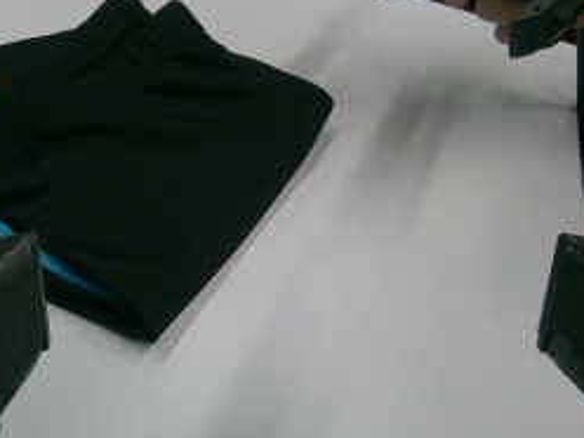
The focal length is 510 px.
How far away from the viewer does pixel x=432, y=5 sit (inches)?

Somewhere near 21.5 in.

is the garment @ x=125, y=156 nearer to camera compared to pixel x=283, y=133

yes

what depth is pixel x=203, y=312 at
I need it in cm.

Somewhere near 22.7 cm.

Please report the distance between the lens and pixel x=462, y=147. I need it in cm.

About 36.8 cm from the camera.

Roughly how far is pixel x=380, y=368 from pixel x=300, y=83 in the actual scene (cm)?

Somewhere around 18.3 cm.

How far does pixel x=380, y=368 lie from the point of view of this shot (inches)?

I'd say 9.0 in.

